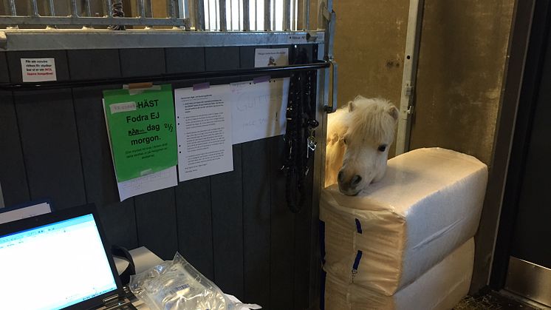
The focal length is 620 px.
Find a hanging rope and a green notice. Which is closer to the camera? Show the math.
Hanging rope: at (299, 133), depth ≈ 238.4 cm
Green notice: at (141, 130), depth ≈ 199.2 cm
Compare the depths: 199.2 < 238.4
Closer: green notice
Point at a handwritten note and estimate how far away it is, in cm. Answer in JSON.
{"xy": [258, 109], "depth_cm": 228.8}
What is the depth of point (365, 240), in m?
2.430
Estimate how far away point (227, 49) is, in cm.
214.8
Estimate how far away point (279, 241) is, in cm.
252.6
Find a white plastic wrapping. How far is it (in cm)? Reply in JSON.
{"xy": [402, 219], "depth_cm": 231.7}
